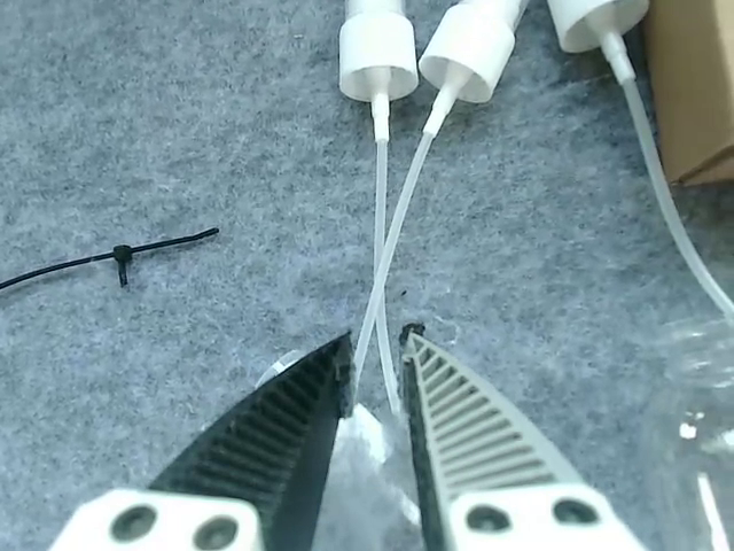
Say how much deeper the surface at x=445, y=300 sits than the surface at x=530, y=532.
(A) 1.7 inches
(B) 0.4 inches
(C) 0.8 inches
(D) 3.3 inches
D
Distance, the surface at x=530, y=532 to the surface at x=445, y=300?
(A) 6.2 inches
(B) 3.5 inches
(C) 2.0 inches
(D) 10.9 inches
B
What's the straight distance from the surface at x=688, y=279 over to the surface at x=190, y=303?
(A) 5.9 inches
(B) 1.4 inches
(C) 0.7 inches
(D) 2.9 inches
A
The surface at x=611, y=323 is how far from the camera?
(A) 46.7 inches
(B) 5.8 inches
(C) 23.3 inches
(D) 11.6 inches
B
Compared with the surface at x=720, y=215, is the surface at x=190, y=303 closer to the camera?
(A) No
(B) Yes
A
